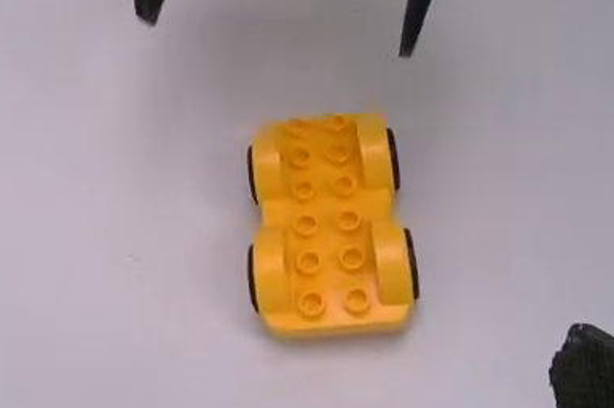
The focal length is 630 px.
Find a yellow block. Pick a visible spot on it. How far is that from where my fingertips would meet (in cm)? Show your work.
Where the fingertips would meet: pixel (251, 357), depth ~ 9.5 cm
Yellow block: pixel (332, 265), depth ~ 23.2 cm
Forward = object depth - fingertip depth = 23.2 - 9.5 = 13.7 cm
Right of the fingertips ~ 3.1 cm
Down from the fingertips ~ 1.5 cm
Total distance = sqrt(forward**2 + right**2 + down**2) = sqrt(13.7**2 + 3.1**2 + 1.5**2) = 14.1 cm
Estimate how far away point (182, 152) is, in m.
0.303
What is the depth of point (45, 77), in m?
0.356
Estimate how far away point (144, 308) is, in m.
0.257
